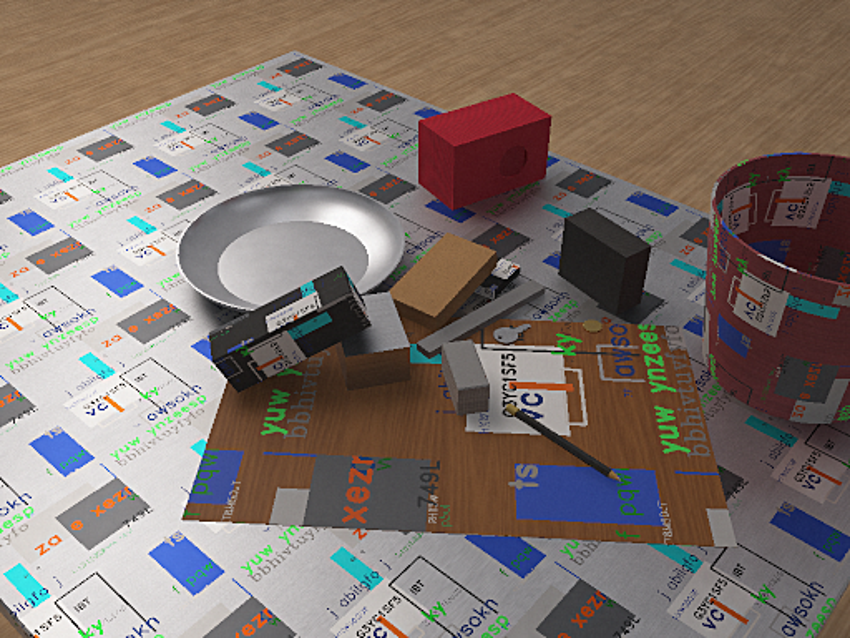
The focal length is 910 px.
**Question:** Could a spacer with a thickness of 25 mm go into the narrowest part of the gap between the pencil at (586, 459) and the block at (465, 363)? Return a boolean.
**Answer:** False

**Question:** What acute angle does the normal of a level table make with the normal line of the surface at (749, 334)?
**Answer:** 82°

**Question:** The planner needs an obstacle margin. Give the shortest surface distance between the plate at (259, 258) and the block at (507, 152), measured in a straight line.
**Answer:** 86 mm

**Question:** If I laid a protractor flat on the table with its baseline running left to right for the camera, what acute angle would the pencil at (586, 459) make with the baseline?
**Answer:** 45°

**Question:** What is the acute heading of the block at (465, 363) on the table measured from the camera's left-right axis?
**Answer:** 78°

